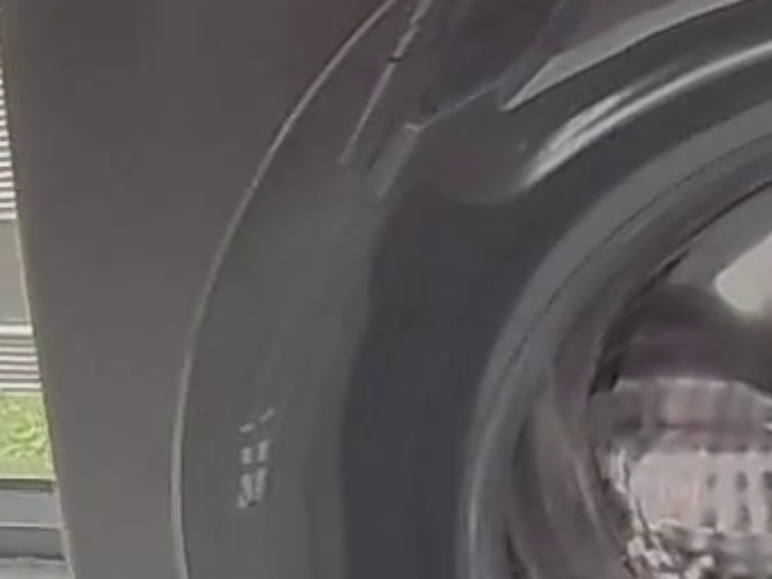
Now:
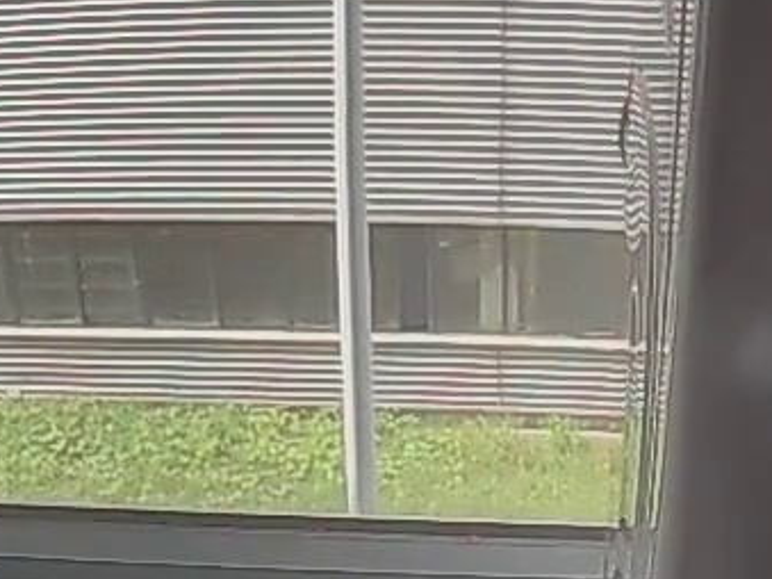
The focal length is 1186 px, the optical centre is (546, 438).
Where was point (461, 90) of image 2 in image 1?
hidden
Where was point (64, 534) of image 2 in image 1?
out of view
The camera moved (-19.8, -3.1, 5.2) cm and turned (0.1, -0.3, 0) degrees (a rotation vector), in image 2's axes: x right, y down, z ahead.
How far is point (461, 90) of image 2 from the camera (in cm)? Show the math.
Match in image 1: hidden, so can't triangulate
Estimated depth ≈ 103.5 cm
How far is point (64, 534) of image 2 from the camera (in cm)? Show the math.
Match in image 1: out of view, so can't triangulate
Estimated depth ≈ 119.1 cm
